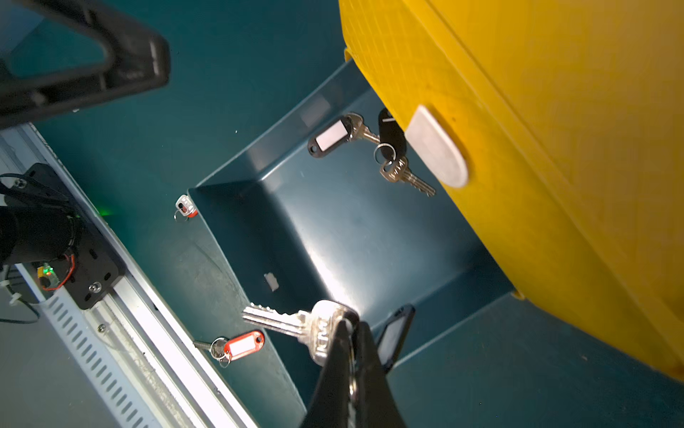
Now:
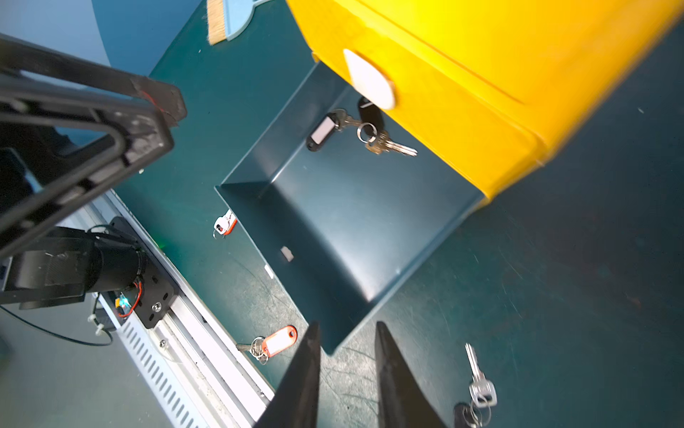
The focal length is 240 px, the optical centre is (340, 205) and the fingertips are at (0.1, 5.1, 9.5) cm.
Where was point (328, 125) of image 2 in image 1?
[339, 131]
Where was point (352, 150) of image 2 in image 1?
[362, 168]
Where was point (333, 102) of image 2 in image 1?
[349, 104]
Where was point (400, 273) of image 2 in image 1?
[392, 316]
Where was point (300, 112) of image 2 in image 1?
[308, 107]
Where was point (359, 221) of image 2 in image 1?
[358, 253]
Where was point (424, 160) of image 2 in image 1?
[441, 204]
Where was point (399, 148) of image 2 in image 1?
[416, 182]
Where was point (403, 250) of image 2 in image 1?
[399, 295]
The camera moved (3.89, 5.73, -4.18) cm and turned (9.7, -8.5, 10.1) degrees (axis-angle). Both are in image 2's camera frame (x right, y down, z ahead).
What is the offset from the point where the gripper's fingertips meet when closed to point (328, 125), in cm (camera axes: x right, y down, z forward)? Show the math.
In image 1: (339, 131)
Lens distortion: small
Corrected for the turn = (339, 131) rotated by (-9.7, 8.5, -10.1) degrees = (365, 171)
Shift in y = 171 - 125 = 46 px
Pixels from centre = 171 - 205 = -34 px
Depth = (focal length · move down - pixels from centre · move ahead) / shift = (240 · 5.73 - (-34) · (-4.18)) / 46 = (1375.2 - 142.12) / 46 = 1233.08 / 46 = 26.8 cm
Right of the camera ≈ -1.4 cm
Down from the camera ≈ -8.3 cm
Offset = (right, down, depth) - fingertips = (-1.4, -8.3, 26.8) - (0.1, 5.1, 9.5) = (-1.5, -13.4, 17.3) cm
Between the fingers? no
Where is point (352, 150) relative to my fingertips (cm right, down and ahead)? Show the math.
In image 1: (362, 168)
Lens distortion: small
Corrected for the turn = (362, 168) rotated by (-9.7, 8.5, -10.1) degrees = (395, 202)
Shift in y = 202 - 150 = 52 px
Pixels from centre = 202 - 205 = -3 px
Depth = (focal length · move down - pixels from centre · move ahead) / shift = (240 · 5.73 - (-3) · (-4.18)) / 52 = (1375.2 - 12.54) / 52 = 1362.66 / 52 = 26.2 cm
Right of the camera ≈ 1.3 cm
Down from the camera ≈ -5.6 cm
Offset = (right, down, depth) - fingertips = (1.3, -5.6, 26.2) - (0.1, 5.1, 9.5) = (1.2, -10.7, 16.7) cm
Between the fingers? no
